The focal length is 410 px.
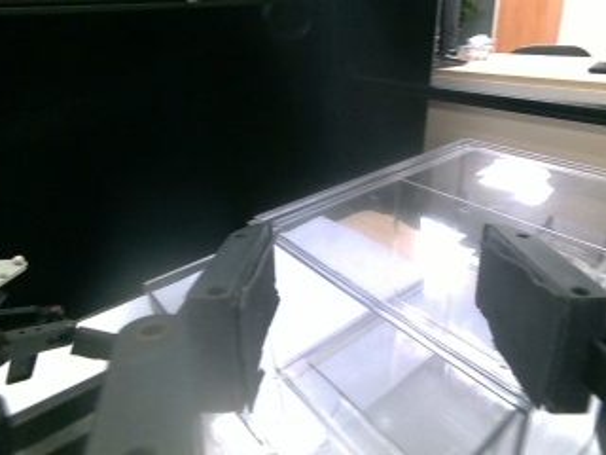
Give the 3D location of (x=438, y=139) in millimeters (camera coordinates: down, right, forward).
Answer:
(-358, 552, 1628)

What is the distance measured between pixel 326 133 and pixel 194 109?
55.0 centimetres

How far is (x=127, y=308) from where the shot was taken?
528 millimetres

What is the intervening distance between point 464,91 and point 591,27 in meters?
3.289

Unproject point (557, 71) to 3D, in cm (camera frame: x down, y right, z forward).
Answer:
(-55.2, 89.9, 136.7)

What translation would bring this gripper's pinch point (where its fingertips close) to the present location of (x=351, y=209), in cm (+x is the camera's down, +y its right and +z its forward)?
(-1.9, 0.9, 12.2)

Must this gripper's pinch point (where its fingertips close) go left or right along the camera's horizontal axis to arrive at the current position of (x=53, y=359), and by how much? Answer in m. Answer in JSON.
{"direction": "left", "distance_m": 0.283}

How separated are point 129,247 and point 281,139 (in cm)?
64.1

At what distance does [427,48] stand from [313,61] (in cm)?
42.7

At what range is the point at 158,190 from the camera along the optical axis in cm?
135.3

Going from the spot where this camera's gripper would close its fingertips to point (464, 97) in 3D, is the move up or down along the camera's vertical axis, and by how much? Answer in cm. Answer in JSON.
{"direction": "up", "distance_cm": 39.1}

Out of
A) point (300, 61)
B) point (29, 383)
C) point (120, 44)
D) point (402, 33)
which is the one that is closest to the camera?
point (29, 383)

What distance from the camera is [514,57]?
5.718 ft

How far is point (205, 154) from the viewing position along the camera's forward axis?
1.403 metres

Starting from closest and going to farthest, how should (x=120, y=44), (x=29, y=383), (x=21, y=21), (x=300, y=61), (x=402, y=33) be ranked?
(x=29, y=383), (x=21, y=21), (x=120, y=44), (x=402, y=33), (x=300, y=61)

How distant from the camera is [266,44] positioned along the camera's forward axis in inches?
55.00

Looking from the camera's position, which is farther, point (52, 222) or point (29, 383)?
point (52, 222)

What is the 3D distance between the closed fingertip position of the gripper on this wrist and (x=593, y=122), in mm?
1093

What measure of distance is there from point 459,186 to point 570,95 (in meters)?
1.181

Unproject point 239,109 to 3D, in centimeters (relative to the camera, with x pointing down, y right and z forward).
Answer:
(-40.1, -21.1, 141.6)

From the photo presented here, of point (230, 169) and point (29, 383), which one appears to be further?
point (230, 169)

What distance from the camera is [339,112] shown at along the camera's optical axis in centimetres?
160.8

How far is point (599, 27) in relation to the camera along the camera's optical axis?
10.889ft

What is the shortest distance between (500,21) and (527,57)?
2.602 m

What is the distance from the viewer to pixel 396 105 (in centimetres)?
144.6

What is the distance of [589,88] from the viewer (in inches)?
46.84
